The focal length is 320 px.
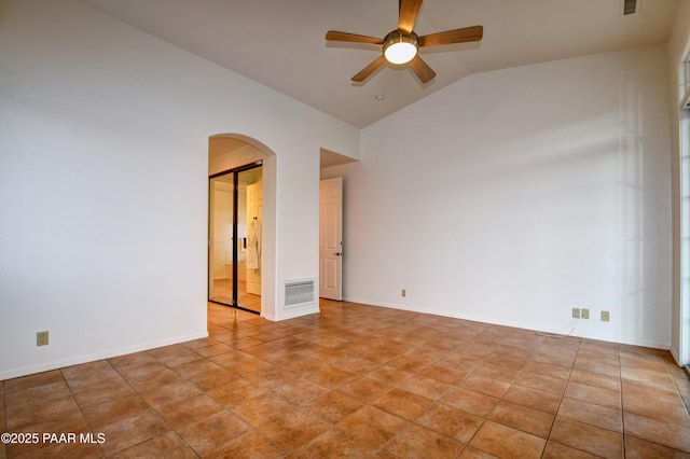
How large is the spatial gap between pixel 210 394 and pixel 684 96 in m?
4.91

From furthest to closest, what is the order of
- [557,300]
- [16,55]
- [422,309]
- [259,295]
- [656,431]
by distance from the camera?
[259,295]
[422,309]
[557,300]
[16,55]
[656,431]

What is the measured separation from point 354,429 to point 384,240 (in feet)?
13.4

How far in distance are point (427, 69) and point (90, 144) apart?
345 centimetres

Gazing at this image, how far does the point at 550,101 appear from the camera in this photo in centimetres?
428

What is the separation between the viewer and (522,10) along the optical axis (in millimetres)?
3301

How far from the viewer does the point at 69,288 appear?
119 inches

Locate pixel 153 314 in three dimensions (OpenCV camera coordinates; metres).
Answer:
(-2.10, 0.93, 3.54)

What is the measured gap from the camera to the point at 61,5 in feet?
9.81

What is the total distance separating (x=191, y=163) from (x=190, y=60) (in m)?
1.23

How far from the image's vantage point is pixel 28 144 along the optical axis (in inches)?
112

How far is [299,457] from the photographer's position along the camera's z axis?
5.81 feet

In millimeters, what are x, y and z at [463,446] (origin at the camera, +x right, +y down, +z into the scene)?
(688, 1266, 1883)

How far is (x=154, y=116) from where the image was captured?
3.57 meters

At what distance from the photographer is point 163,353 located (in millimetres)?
3369

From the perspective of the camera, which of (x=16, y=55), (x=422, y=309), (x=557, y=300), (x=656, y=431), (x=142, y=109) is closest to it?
(x=656, y=431)

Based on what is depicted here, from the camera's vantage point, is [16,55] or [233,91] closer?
[16,55]

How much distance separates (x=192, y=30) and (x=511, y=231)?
184 inches

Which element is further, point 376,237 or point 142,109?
point 376,237

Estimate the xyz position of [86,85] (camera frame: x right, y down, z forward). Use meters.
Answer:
(-2.51, -1.40, 3.13)

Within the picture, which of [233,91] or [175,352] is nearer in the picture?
[175,352]

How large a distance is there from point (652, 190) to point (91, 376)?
236 inches

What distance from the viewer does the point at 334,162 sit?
21.4ft
